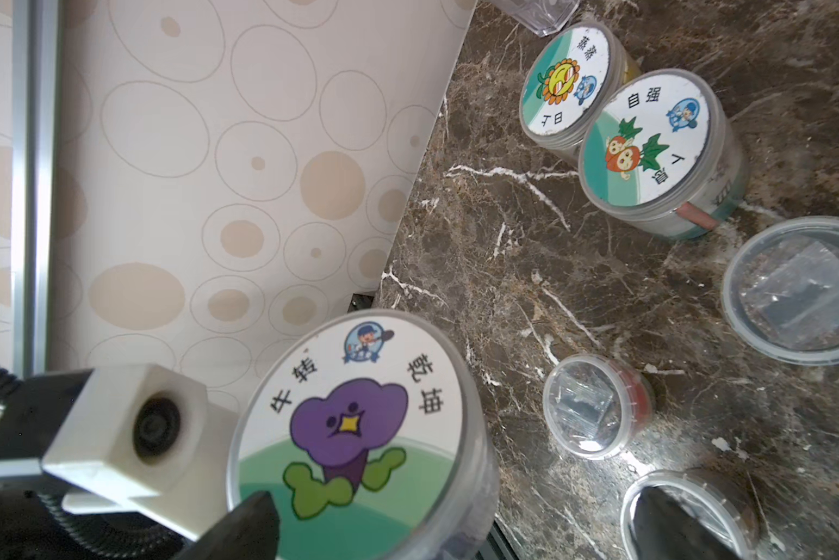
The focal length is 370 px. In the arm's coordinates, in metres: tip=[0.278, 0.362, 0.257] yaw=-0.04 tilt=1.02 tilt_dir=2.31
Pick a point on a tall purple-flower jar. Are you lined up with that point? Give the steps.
Tall purple-flower jar: at (350, 444)
Going straight down, the gripper lands at: (725, 427)
Gap right in the image ≈ -0.050 m
Gap up in the image ≈ 0.009 m, after correcting for the viewing angle (in raw pixels, the point is below the landing spot)
Image right, in the arm's axes = (cos(yaw), sin(yaw)) = (cos(-0.04), sin(-0.04)) = (0.999, -0.040)
Image up, in the arm's axes = (-sin(yaw), cos(yaw)) = (0.040, 0.999)
Move = gap right * image right + gap up * image up = -0.050 * (0.999, -0.040) + 0.009 * (0.040, 0.999) = (-0.050, 0.011) m
New position = tip + move = (0.278, 0.362) + (-0.050, 0.011) = (0.228, 0.373) m
Length of the move = sqrt((-0.050)^2 + 0.011^2) = 0.051 m
Lined up (within 0.02 m)? 0.051 >= 0.02, so no
